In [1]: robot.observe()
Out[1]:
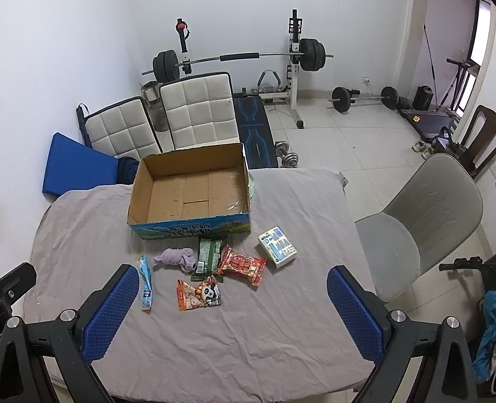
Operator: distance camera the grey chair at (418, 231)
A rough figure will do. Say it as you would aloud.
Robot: eight hundred twenty-seven millimetres
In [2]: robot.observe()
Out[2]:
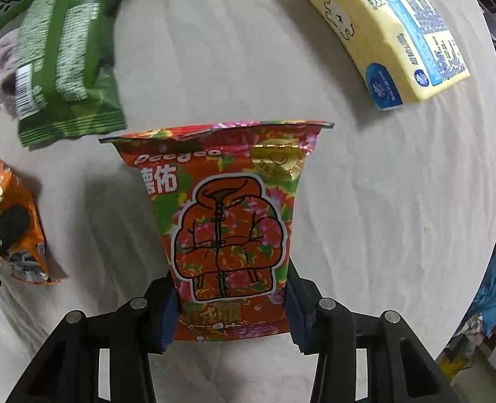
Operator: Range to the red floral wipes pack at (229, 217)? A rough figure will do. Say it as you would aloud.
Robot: seventy-nine millimetres
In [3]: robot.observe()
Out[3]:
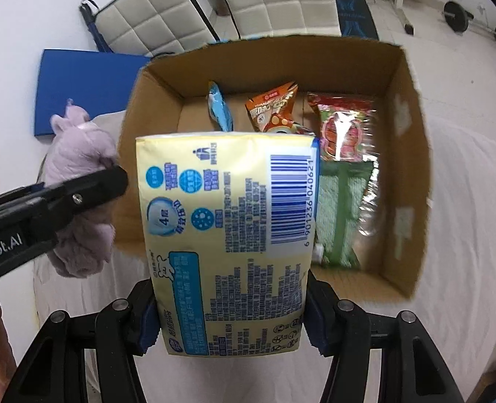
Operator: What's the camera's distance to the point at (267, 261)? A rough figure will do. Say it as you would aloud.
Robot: seventy-eight millimetres
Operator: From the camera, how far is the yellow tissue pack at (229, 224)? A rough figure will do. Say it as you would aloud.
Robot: seventy-five millimetres
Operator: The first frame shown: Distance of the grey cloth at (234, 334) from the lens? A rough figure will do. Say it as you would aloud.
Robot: four hundred seventy-one millimetres
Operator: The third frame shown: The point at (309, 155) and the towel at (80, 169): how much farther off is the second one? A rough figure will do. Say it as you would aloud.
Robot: twenty-eight millimetres
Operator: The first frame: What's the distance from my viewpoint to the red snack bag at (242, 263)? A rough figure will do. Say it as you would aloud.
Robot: five hundred seventy-three millimetres
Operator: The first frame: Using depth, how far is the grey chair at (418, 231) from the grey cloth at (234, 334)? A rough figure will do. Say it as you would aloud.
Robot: nine hundred eighteen millimetres
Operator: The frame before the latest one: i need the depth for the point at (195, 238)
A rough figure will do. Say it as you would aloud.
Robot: seventy-nine millimetres
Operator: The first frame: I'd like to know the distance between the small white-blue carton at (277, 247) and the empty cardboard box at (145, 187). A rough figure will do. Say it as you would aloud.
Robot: four hundred sixty-one millimetres
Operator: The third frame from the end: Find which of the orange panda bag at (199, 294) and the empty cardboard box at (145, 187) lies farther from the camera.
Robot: the empty cardboard box
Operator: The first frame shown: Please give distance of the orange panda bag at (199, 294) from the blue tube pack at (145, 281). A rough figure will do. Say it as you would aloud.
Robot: one hundred fifty-seven millimetres
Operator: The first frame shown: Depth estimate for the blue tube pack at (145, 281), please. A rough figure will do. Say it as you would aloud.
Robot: five hundred forty-four millimetres
